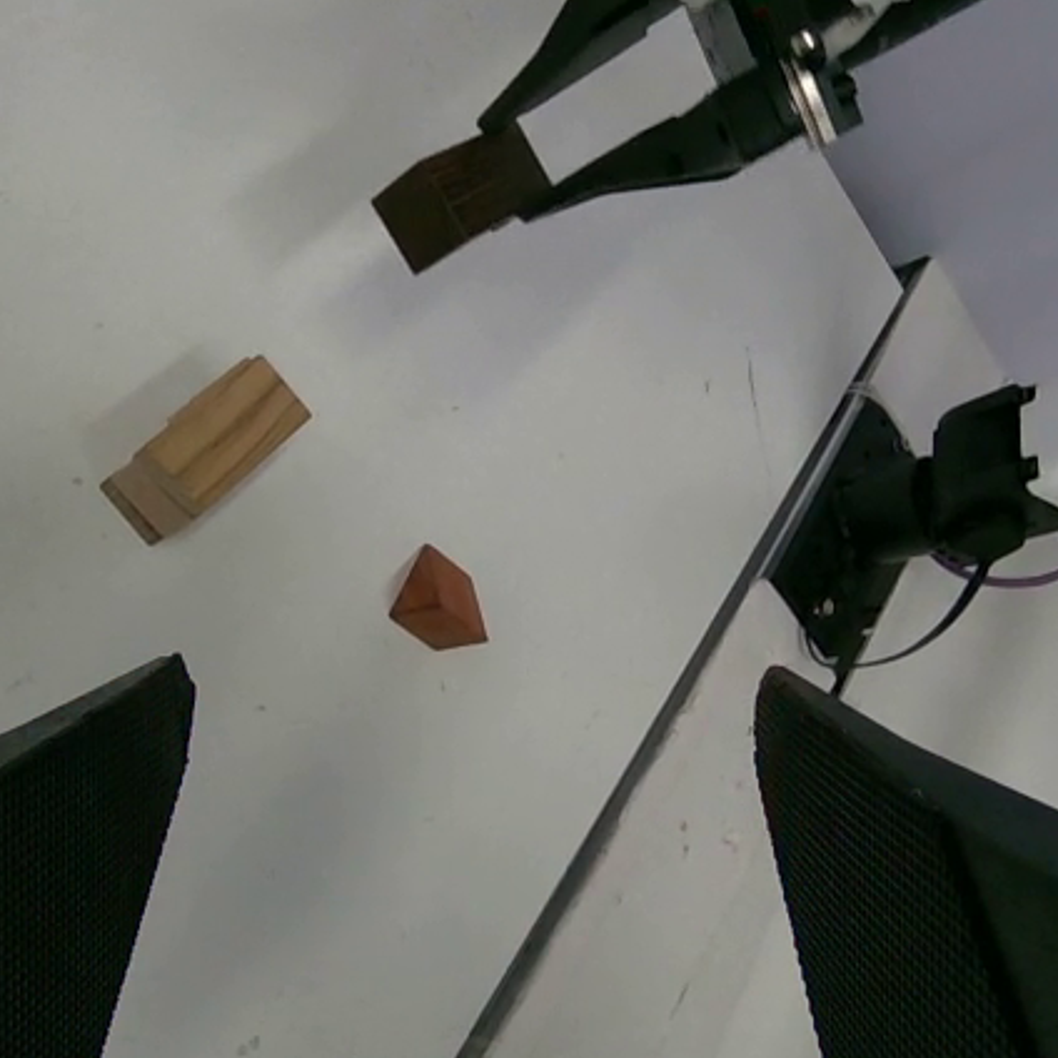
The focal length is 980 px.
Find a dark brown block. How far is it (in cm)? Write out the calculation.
Position in the image: (467, 188)
Opposite edges: (439, 153), (484, 231)
Apparent size = sqrt((484 - 439)**2 + (231 - 153)**2) = 90 px
True size ~ 2.9 cm
Depth = focal length * true size / apparent size = 980 * 2.9 / 90 = 31.6 cm
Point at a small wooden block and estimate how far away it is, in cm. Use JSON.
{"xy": [440, 612], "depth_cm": 41.3}
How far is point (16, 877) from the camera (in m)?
0.097
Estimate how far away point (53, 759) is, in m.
0.104
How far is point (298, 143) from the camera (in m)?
0.455
